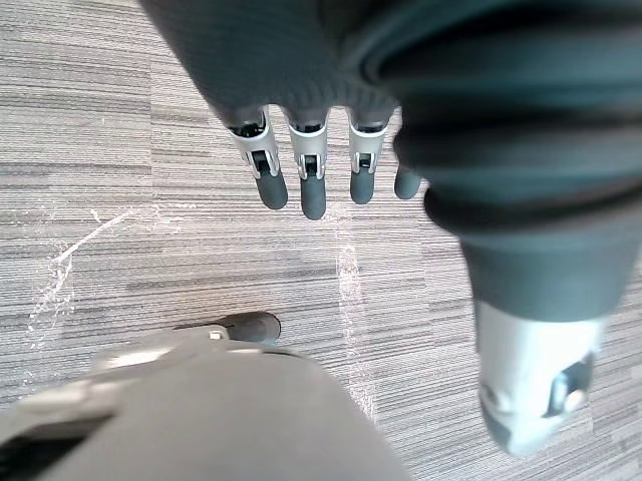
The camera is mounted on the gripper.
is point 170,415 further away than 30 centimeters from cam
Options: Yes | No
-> No
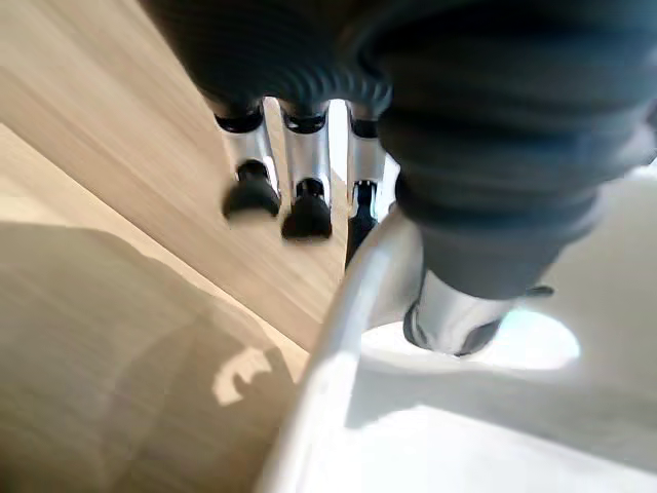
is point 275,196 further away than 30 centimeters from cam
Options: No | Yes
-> No
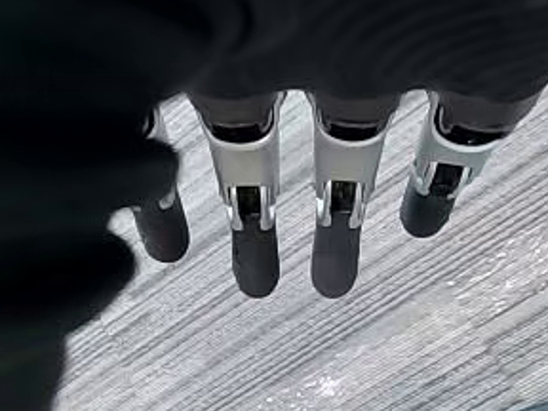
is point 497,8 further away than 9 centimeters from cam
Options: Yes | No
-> No
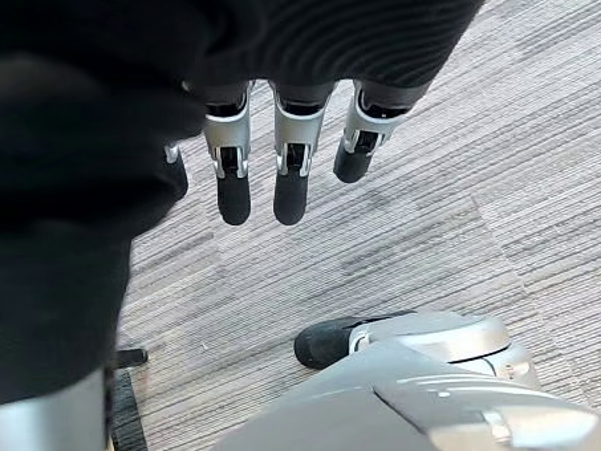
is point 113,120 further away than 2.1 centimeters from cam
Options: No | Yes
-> Yes
